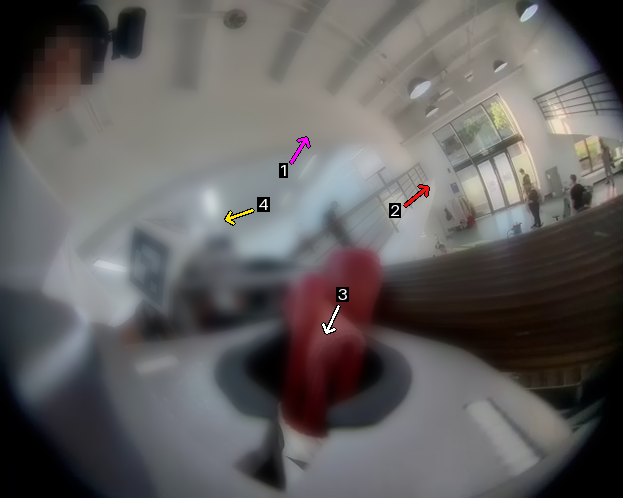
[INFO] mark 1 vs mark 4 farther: mark 4
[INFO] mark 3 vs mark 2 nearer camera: mark 3
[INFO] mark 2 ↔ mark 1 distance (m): 4.91
